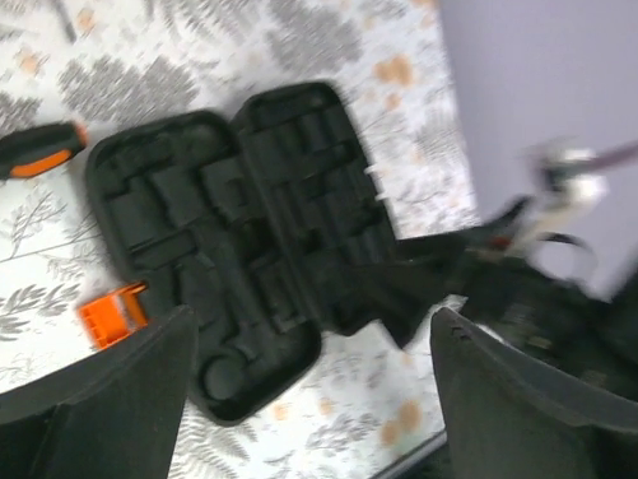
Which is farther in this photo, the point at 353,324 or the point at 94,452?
the point at 353,324

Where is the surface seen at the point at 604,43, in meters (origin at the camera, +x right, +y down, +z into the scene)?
(0.379, -0.259, 0.654)

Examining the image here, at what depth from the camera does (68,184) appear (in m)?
0.378

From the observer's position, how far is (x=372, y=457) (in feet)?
1.772

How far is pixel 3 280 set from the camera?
13.39 inches

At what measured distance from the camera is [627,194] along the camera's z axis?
0.656 meters

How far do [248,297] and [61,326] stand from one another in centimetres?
15.4

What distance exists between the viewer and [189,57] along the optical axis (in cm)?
46.5

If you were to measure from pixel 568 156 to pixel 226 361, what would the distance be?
0.304 m

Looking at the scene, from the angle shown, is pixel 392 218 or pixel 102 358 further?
pixel 392 218

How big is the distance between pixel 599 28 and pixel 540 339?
53.8 cm

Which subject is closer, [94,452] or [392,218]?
[94,452]

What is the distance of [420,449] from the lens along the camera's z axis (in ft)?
1.953

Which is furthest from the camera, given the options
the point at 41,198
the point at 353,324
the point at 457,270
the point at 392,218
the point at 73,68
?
the point at 392,218

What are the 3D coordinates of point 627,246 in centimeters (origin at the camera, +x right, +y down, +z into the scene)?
(41.9, 1.0, 66.3)

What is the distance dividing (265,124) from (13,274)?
25.2 cm

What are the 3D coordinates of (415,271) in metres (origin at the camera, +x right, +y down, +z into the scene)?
(0.066, 0.022, 0.338)

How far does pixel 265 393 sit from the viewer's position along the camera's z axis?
43.6 centimetres

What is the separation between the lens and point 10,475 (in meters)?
0.060

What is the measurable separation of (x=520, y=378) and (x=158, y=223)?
34.7cm

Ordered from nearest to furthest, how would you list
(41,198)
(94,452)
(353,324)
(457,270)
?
(94,452), (457,270), (41,198), (353,324)

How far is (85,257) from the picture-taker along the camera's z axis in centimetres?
37.8

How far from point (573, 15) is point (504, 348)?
726 mm
